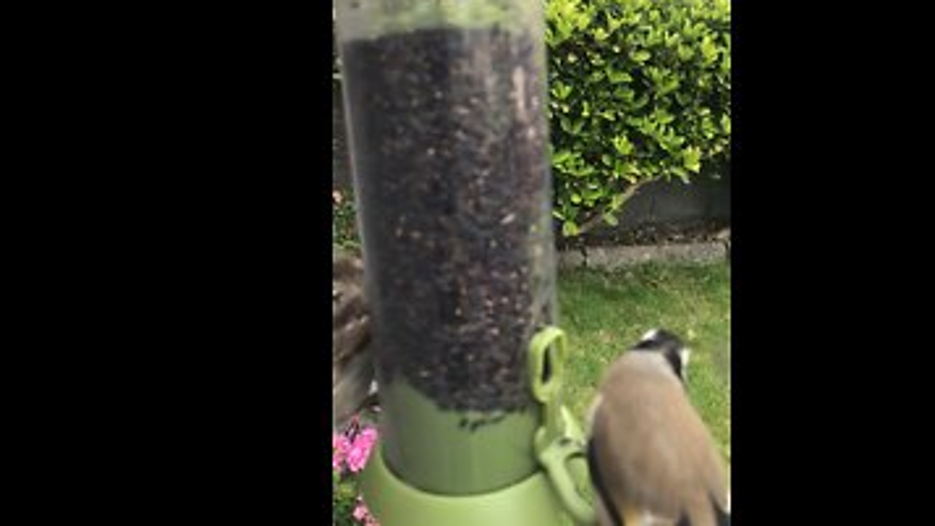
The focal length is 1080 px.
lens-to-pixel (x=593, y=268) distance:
0.506 m
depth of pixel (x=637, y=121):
0.527 m
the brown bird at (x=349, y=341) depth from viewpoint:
0.455 m
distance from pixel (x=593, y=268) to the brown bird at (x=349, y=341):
0.121 m
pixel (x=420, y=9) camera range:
0.393 m
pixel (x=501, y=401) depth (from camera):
0.445 m
